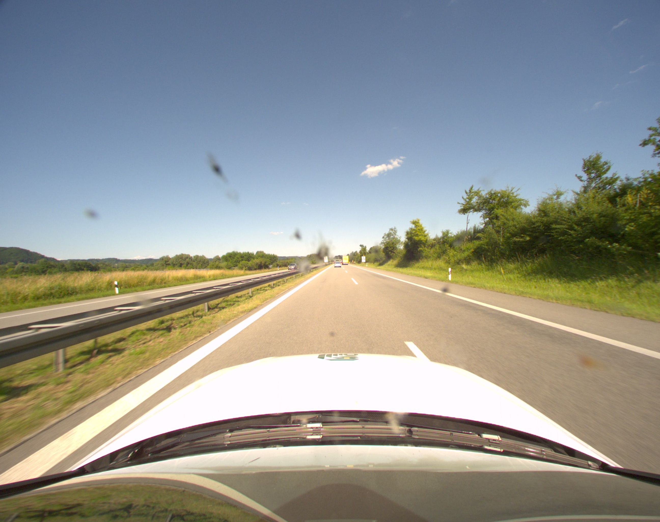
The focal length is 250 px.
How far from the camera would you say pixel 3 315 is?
10.6 metres

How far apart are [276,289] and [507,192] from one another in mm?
22307

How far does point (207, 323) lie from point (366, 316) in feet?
13.3

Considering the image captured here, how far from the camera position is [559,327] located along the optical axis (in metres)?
5.36

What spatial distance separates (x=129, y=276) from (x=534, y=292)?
32361 millimetres

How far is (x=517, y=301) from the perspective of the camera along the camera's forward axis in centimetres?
876

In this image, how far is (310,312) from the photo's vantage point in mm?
7411

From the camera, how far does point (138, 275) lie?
25.9 m

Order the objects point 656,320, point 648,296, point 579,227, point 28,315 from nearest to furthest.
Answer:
point 656,320
point 648,296
point 28,315
point 579,227

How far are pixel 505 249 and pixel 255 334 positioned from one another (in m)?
18.7

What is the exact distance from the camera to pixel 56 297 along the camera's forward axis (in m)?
17.0

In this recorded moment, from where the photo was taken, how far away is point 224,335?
17.2ft

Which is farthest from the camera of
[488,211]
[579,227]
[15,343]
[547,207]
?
[488,211]

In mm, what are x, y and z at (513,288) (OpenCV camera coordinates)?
(8144, 1312, 11229)

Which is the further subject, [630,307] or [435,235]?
[435,235]

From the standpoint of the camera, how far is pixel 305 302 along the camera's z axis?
927cm

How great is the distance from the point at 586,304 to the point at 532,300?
52.5 inches

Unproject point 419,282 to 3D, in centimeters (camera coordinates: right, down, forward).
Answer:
(569, 152, 1659)

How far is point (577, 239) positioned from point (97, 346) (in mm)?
17837

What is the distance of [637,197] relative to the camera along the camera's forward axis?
10162mm

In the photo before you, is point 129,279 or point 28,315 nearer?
point 28,315

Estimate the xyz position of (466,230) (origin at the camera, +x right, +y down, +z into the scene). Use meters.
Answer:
(17.29, -3.71, 32.43)

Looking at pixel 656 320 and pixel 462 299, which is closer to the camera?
pixel 656 320
